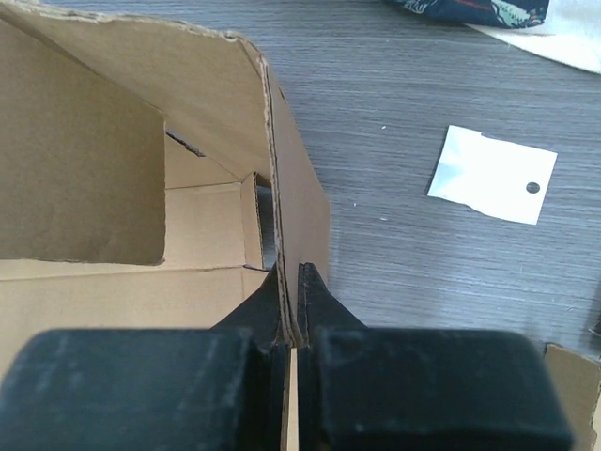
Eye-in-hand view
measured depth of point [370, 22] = 0.264 meters
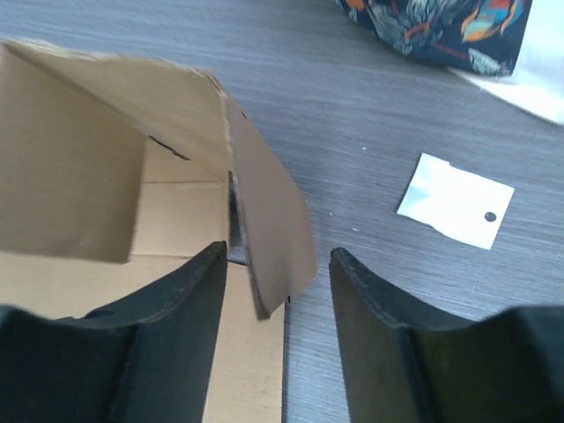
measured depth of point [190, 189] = 0.281 meters
